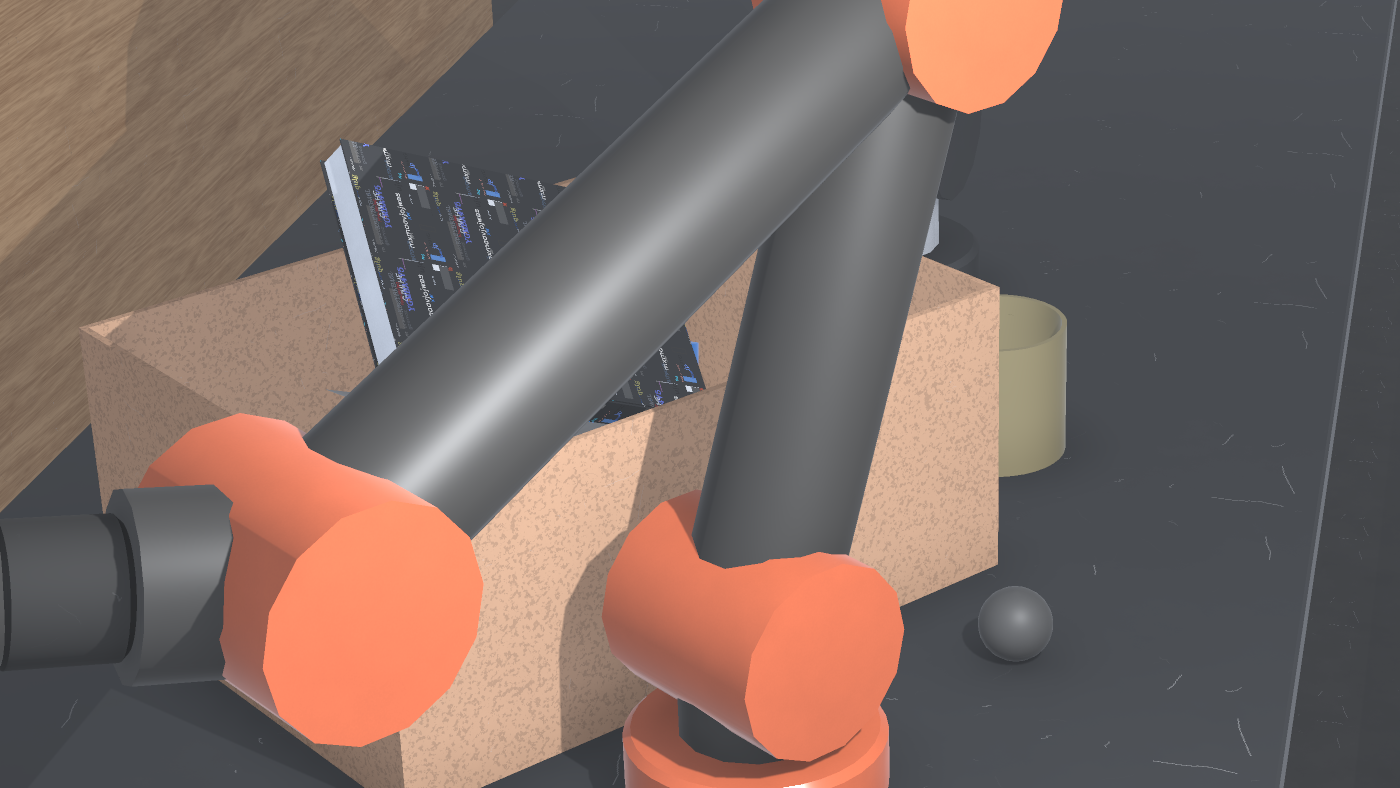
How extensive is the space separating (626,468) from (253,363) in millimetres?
300

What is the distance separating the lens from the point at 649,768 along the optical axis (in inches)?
57.54

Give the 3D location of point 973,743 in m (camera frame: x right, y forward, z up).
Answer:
(0.139, 1.535, -0.178)

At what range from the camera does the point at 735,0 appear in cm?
271.3

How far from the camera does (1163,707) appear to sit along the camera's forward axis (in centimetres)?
156.1

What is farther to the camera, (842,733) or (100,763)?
(100,763)

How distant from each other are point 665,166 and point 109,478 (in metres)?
0.513

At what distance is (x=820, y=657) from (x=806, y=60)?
0.291m

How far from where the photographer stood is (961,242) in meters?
2.066

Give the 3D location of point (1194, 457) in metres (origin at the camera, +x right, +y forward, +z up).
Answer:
(0.299, 1.828, -0.038)

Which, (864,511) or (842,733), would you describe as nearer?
(842,733)

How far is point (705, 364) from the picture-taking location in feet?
6.165

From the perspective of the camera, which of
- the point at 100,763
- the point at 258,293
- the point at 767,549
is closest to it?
the point at 767,549

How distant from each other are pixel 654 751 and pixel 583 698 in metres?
0.079

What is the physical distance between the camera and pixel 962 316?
1630 millimetres

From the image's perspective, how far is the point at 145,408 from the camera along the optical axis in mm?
1597

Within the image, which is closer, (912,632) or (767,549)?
(767,549)

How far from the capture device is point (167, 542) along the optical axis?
1136mm

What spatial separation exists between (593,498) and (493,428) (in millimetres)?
301

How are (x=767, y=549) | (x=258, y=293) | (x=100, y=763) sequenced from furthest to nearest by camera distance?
1. (x=258, y=293)
2. (x=100, y=763)
3. (x=767, y=549)

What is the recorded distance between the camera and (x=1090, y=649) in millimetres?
1619

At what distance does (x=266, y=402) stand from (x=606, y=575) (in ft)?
0.973

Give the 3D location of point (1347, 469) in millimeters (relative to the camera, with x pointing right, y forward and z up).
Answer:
(712, 3321, -83)
